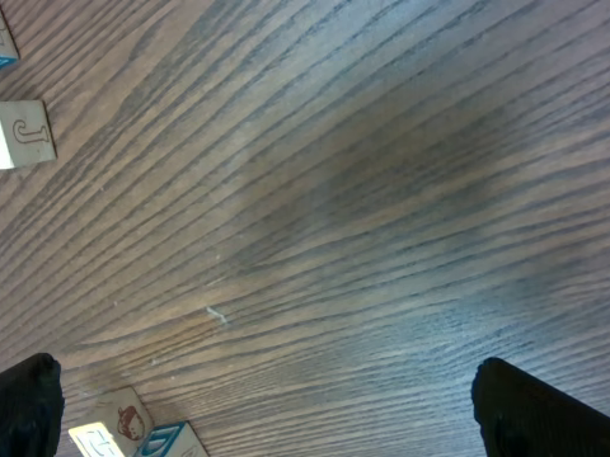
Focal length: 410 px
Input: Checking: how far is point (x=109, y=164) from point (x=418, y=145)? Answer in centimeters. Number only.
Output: 15.1
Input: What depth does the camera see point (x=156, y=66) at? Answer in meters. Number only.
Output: 0.184
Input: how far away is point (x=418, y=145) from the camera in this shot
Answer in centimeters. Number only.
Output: 17.2
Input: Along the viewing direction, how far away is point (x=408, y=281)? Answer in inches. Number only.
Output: 7.6
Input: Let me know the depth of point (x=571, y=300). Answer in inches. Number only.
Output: 7.1
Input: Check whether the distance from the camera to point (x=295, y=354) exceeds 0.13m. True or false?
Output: True
